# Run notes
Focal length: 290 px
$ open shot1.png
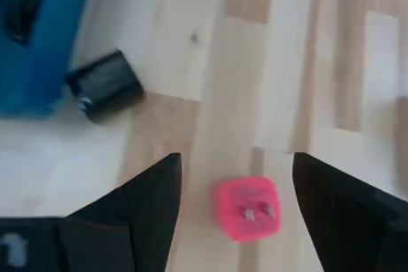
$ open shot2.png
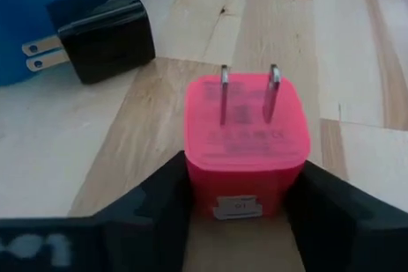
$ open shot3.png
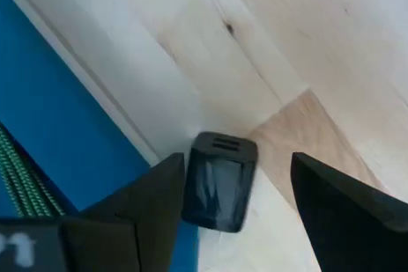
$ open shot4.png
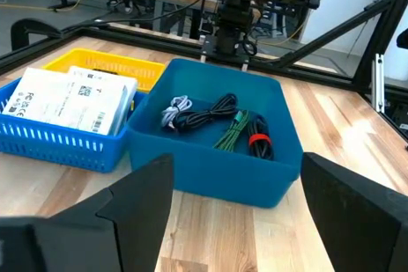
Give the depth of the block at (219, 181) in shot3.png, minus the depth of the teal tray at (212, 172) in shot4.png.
-0.16 m
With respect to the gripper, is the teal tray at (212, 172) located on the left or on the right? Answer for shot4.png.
Left
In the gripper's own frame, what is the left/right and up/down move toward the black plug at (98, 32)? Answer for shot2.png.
Left: 0.06 m; up: 0.05 m
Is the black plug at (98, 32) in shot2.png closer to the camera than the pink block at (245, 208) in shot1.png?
Yes
